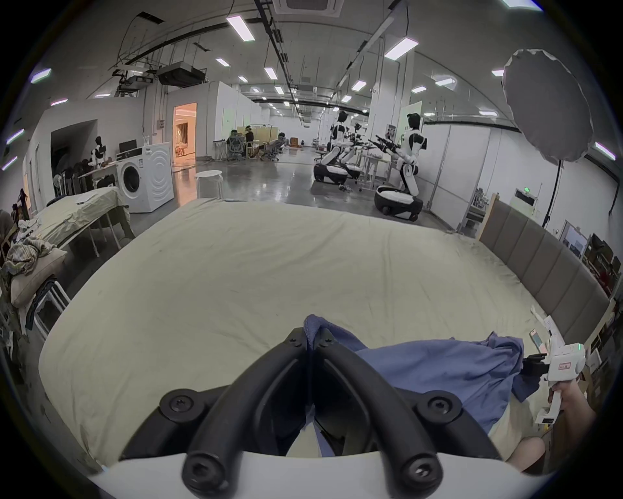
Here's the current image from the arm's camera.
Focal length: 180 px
The depth at the spot at pixel <224, 103> is 499 centimeters.
The spot at pixel <464, 303> has a depth from the camera of 44 centimeters.
Between the spot at pixel <343, 286> and the spot at pixel <254, 215>, the one that lies farther from the camera is the spot at pixel <254, 215>.
Seen from the camera, the spot at pixel <176, 213> lies at a depth of 73 centimeters.
From where the picture was taken, the spot at pixel <395, 215> is about 247 centimeters away.
The depth at the spot at pixel <442, 160> is 262 centimeters.
